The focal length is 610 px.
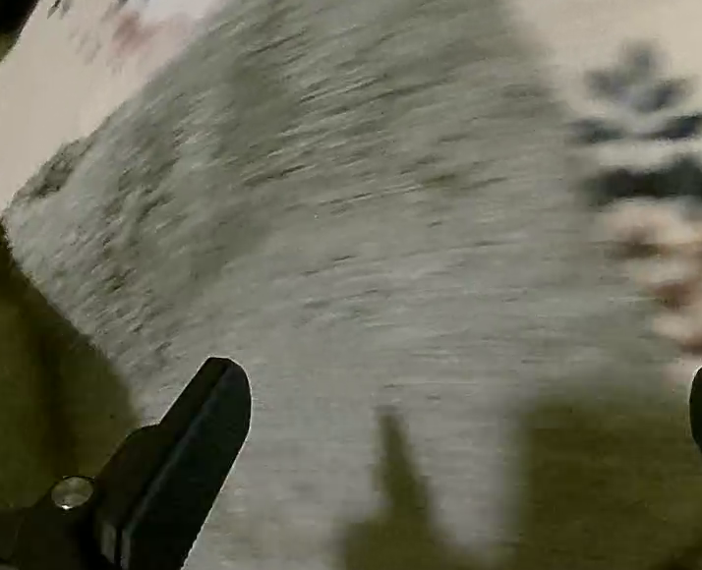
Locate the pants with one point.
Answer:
(335, 162)

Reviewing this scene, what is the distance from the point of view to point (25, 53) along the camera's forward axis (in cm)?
45.0

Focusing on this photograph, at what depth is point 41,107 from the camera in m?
0.421

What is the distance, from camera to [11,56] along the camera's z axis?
474mm

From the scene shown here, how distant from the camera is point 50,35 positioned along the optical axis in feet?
1.365

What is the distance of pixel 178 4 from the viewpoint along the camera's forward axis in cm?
30.9
